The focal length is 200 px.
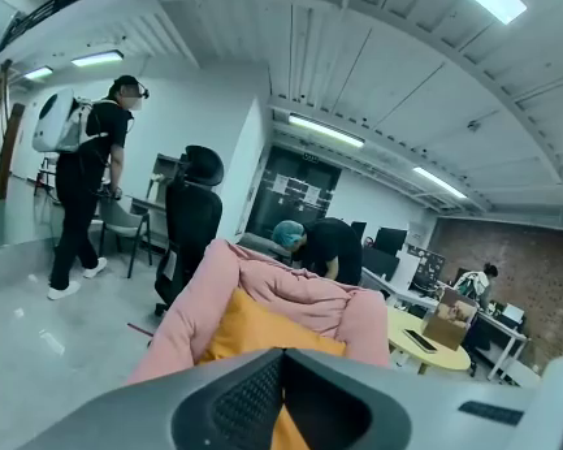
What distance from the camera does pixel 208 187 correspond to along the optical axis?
0.868 meters

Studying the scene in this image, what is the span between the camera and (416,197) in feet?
14.145

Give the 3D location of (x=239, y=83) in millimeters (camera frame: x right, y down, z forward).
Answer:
(-525, -1859, 2309)

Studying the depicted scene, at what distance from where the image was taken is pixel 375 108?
8.014ft

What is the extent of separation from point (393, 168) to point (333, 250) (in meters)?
3.446

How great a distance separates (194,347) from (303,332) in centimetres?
28.7

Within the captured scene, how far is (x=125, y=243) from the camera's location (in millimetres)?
2026

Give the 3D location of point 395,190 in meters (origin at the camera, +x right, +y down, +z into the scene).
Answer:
(2.817, -0.913, 4.510)

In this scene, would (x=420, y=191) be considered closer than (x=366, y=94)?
No

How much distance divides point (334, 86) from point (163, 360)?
3.078 m

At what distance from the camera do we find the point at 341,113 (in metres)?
2.924

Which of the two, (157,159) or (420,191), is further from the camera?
(420,191)

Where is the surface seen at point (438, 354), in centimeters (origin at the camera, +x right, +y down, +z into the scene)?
(62.1, 47.9, 53.8)

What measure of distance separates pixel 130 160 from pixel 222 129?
1310mm

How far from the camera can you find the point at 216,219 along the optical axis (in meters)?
0.850

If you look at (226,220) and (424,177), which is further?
(424,177)

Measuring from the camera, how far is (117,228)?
1.402 m

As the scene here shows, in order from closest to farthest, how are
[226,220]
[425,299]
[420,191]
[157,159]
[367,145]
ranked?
[425,299] → [157,159] → [226,220] → [367,145] → [420,191]

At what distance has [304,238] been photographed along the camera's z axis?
1.406m

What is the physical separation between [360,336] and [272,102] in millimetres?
3406

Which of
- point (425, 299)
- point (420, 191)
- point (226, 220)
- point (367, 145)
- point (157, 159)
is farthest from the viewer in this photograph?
point (420, 191)

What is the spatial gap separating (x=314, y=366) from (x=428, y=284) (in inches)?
75.67

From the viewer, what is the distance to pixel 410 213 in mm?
4529
